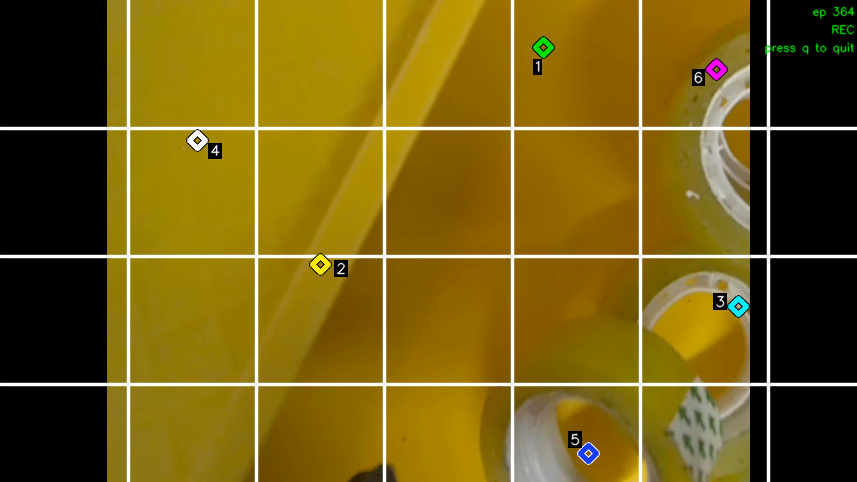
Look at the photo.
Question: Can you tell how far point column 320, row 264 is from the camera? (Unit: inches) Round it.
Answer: 4 inches

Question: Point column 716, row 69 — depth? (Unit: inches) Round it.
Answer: 5 inches

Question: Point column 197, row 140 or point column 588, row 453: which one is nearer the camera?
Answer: point column 197, row 140

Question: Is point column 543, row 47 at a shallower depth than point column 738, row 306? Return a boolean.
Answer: false

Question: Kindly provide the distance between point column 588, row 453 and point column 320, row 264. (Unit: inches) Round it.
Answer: 3 inches

